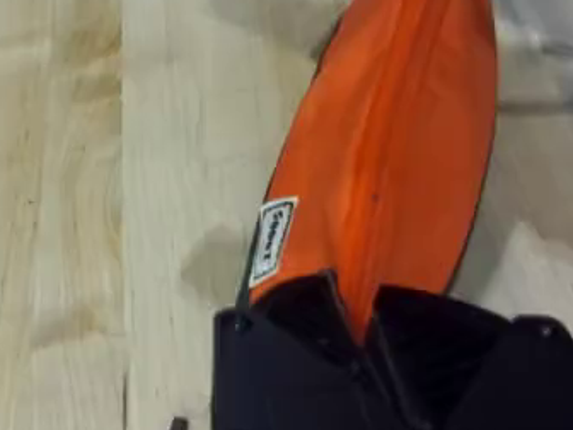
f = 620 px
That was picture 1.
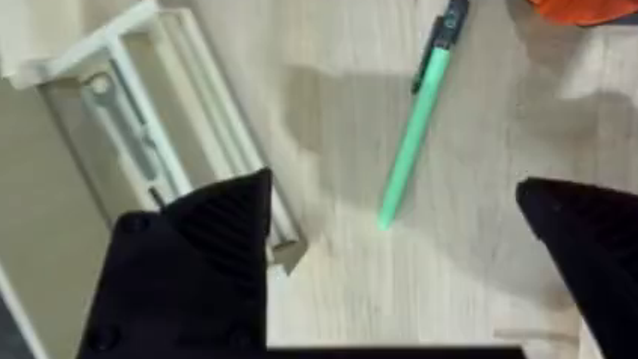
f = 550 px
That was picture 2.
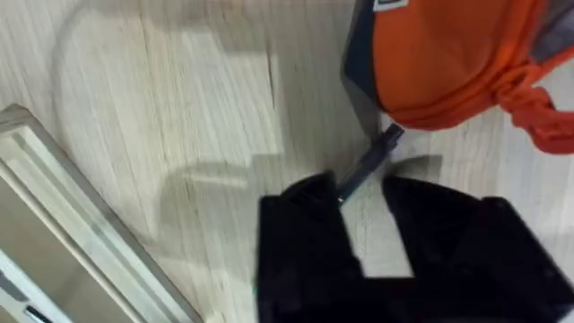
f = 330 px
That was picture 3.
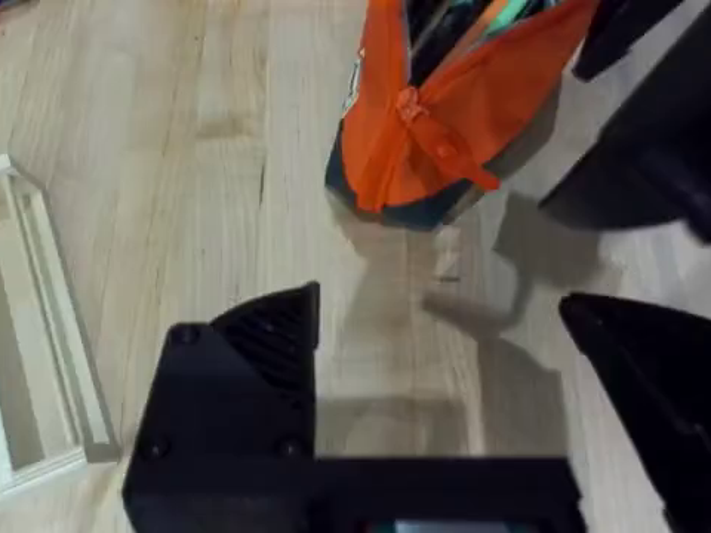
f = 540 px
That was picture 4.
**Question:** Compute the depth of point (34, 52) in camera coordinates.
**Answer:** 37.7 cm

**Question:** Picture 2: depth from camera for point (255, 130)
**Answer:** 35.5 cm

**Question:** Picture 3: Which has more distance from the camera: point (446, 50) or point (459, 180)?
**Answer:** point (459, 180)

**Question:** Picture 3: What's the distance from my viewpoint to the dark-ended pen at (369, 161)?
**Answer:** 20.4 cm

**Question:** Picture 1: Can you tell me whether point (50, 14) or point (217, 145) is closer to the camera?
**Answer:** point (217, 145)

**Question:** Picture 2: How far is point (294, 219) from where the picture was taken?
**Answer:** 36.4 cm

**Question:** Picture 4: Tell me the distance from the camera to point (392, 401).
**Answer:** 30.1 cm

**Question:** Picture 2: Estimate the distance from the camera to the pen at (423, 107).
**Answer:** 31.4 cm

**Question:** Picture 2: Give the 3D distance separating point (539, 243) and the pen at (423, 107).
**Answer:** 10.1 cm

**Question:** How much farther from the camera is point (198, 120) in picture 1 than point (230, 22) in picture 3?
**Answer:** 16.5 cm

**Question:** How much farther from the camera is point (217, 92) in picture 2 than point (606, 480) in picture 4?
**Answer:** 5.5 cm

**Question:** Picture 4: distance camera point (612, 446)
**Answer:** 29.7 cm

